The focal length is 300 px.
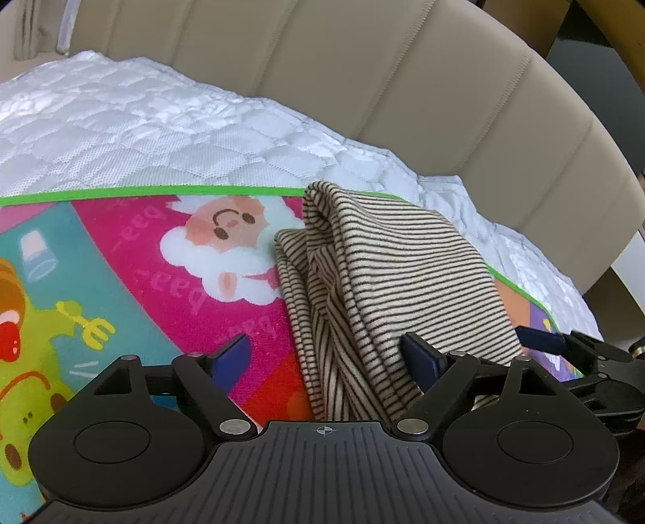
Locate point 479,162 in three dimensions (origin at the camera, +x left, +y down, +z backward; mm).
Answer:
(-263, -171, -452)

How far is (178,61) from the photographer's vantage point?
1.314ft

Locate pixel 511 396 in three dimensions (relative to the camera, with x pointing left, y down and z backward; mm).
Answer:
(-49, 35, -63)

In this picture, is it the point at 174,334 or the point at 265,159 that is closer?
the point at 174,334

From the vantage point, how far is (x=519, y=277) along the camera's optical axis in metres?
0.389

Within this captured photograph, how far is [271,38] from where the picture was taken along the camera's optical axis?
1.233 feet

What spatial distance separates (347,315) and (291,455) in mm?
87

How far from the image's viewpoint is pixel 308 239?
6.81 inches

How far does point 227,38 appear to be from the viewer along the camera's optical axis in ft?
1.233

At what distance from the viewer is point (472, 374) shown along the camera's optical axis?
0.080 m

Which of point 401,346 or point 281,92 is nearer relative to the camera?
point 401,346

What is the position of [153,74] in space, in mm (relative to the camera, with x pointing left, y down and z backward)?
(288, -314, -372)

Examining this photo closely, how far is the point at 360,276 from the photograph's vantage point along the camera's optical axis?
136 millimetres

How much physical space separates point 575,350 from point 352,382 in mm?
205

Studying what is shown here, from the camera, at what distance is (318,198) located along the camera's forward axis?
0.527 ft

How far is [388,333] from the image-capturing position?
0.128 meters

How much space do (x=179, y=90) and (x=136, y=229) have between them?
1.012 feet

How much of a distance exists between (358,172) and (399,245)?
0.251 m

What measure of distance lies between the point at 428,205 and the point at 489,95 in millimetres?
225

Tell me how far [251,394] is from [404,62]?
18.43 inches

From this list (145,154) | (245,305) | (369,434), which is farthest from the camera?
(145,154)

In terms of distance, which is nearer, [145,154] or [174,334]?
[174,334]

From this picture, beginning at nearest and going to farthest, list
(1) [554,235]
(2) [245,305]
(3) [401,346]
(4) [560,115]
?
(3) [401,346], (2) [245,305], (4) [560,115], (1) [554,235]
